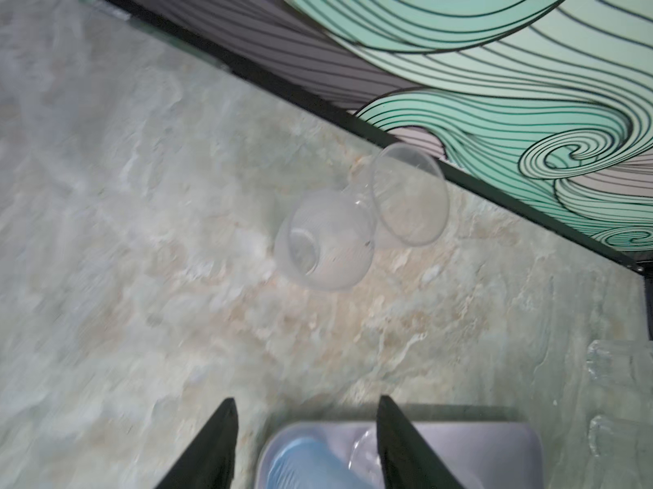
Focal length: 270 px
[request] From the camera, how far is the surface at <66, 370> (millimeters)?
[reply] 184mm
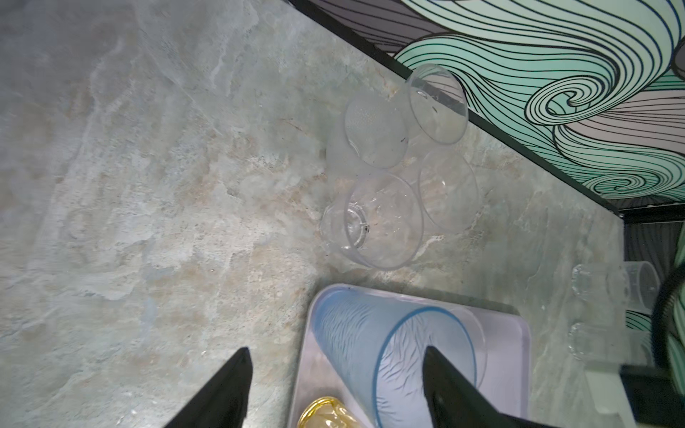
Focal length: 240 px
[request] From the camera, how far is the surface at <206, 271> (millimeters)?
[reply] 233mm
